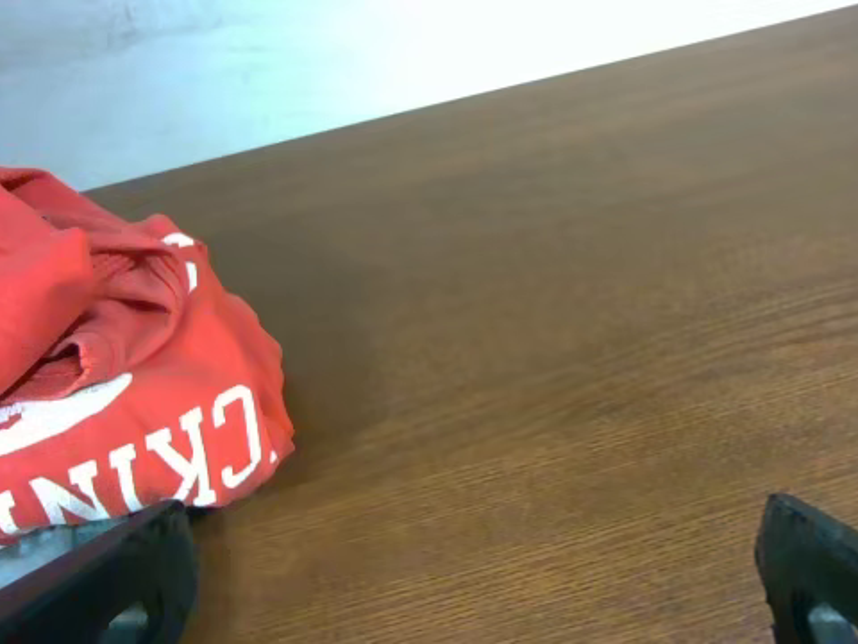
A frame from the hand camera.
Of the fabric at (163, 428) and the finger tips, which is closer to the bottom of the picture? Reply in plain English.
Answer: The finger tips are nearer the bottom of the picture than the fabric at (163, 428).
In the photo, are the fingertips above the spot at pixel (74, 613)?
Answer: Yes.
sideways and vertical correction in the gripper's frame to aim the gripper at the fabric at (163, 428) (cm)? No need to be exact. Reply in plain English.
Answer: Move the gripper 12 cm left and 6 cm down.
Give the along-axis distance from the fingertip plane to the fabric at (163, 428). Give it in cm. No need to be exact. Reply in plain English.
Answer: It's 11 cm.
